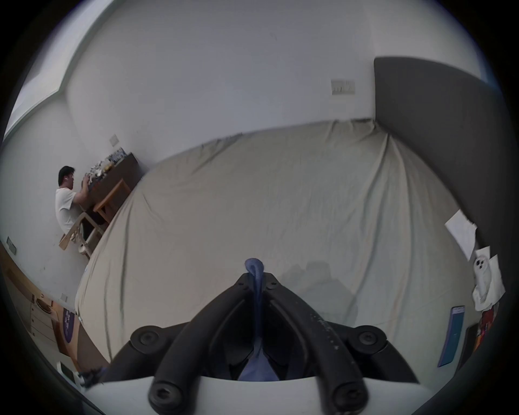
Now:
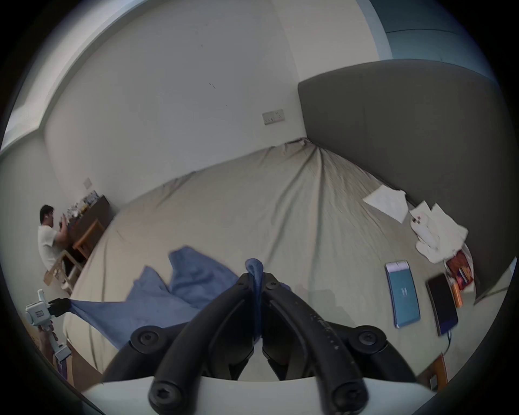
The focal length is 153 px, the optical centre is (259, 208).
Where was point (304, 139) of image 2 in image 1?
[372, 121]
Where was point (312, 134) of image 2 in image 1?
[383, 118]
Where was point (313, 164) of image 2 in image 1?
[393, 158]
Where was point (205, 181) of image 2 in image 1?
[258, 148]
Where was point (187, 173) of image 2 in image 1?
[231, 135]
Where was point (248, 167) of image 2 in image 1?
[313, 140]
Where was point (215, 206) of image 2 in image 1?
[278, 185]
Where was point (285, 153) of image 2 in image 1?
[355, 134]
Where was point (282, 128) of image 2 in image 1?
[350, 102]
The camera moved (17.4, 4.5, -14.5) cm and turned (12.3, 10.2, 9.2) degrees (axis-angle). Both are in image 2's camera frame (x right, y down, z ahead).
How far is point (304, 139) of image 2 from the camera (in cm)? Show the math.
Same point in image 1: (372, 121)
Lens distortion: too large to triangulate
Depth by eye: about 119.1 cm
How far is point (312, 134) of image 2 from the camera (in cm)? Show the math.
Same point in image 1: (383, 118)
Lens distortion: too large to triangulate
Depth by eye: about 105.4 cm
